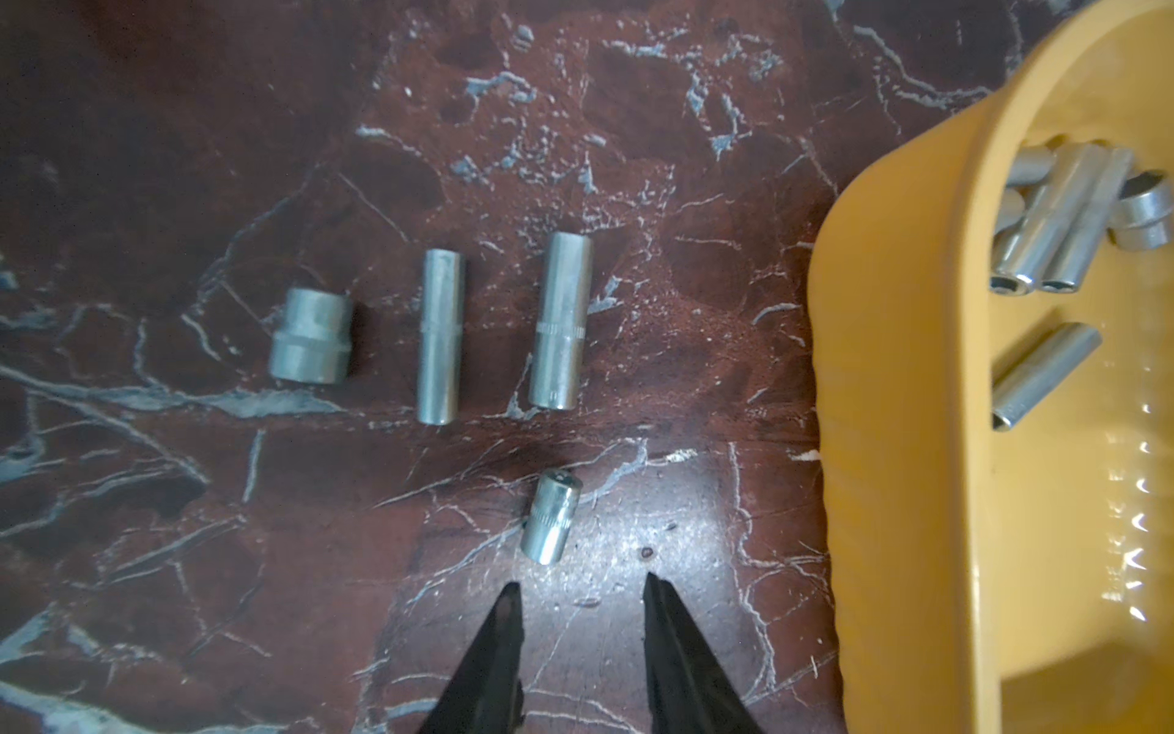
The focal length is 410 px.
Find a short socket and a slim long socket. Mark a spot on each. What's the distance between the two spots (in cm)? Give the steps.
Short socket: at (312, 340), depth ≈ 10.8 cm
Slim long socket: at (442, 304), depth ≈ 11.7 cm
Offset across the image ≈ 3.3 cm
Depth offset = 11.7 - 10.8 = 0.9 cm
Straight-line distance = √(offset across the image² + depth offset²) = √(3.3² + 0.9²) = 3.4 cm
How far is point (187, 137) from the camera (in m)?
0.113
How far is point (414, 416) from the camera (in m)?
0.129
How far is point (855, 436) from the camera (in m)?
0.120
